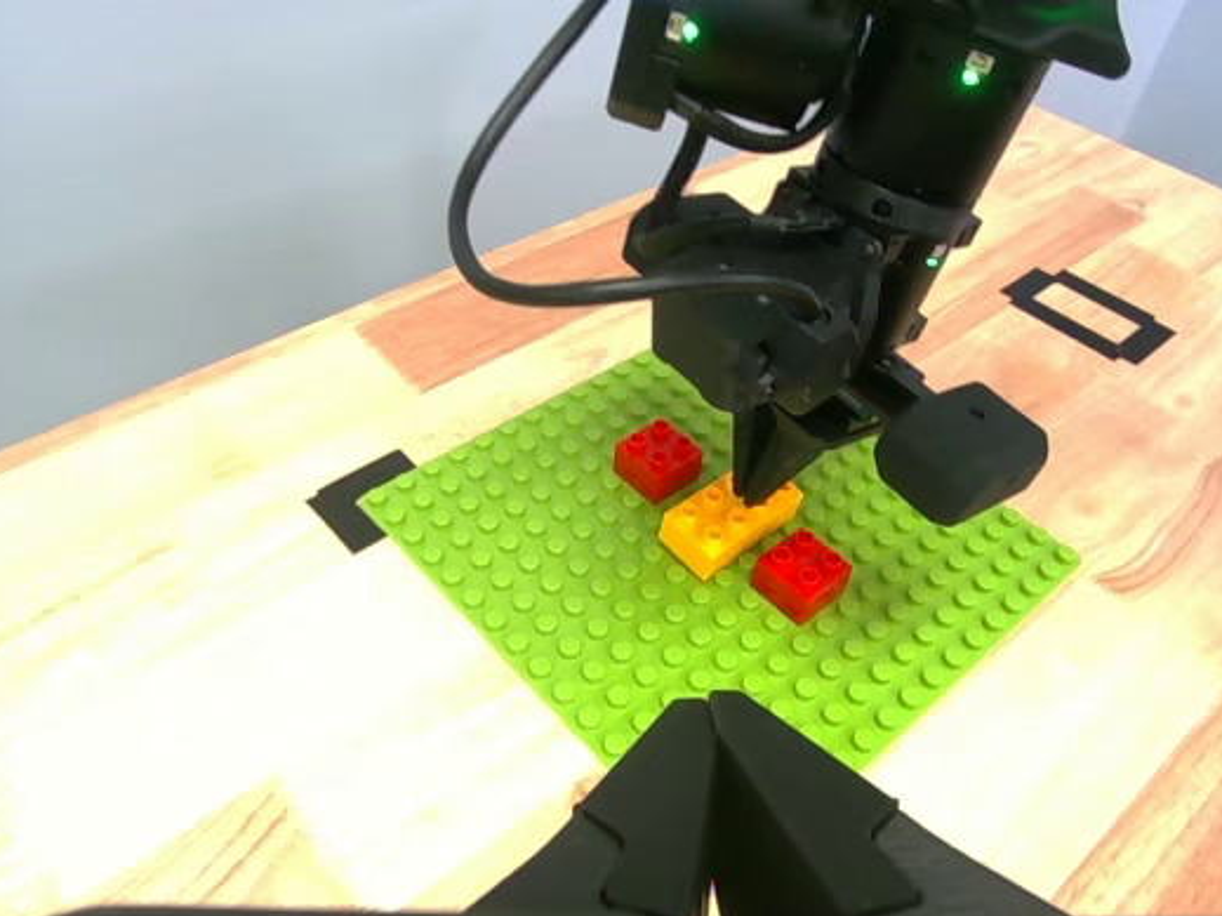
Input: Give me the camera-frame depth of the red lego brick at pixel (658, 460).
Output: I'd say 45.2 centimetres.
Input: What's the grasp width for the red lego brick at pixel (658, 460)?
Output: 3.7 centimetres, roughly.
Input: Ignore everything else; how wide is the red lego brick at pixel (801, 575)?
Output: I'd estimate 3.5 centimetres.
